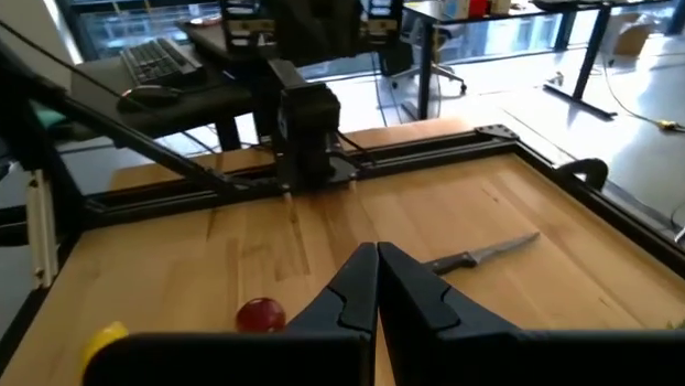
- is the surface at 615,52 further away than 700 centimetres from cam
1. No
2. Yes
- 1
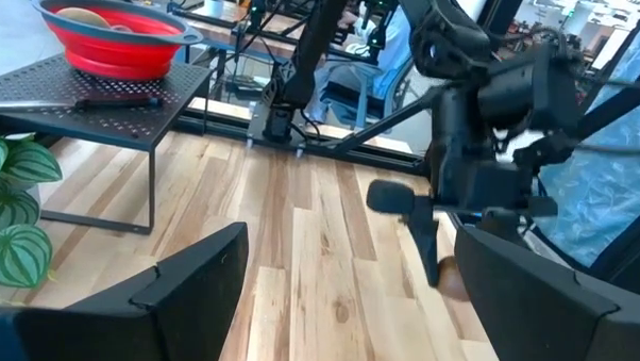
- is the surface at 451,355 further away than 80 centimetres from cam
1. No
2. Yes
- 1
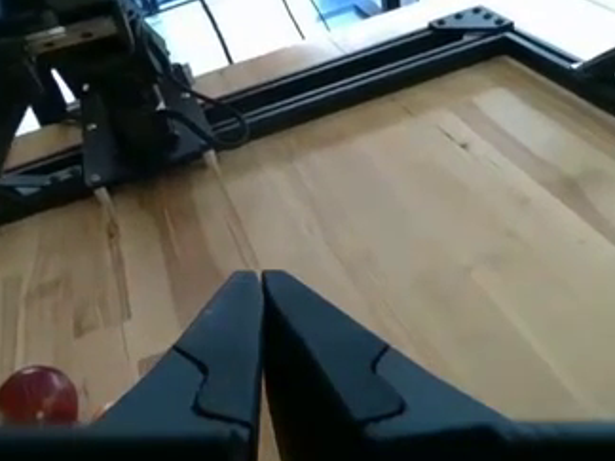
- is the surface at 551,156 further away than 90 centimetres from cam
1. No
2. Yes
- 1
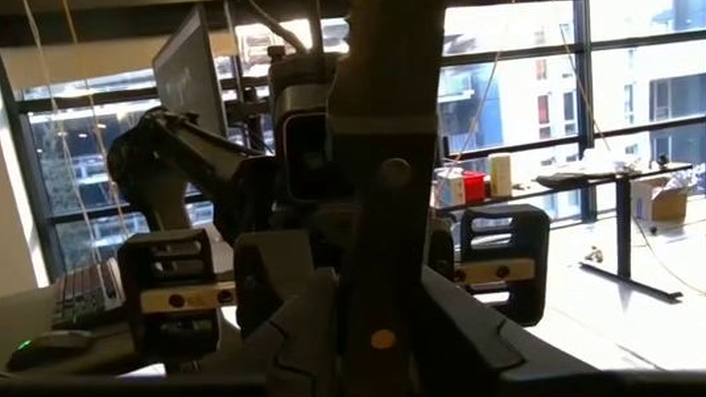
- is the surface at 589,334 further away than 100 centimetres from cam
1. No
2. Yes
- 2
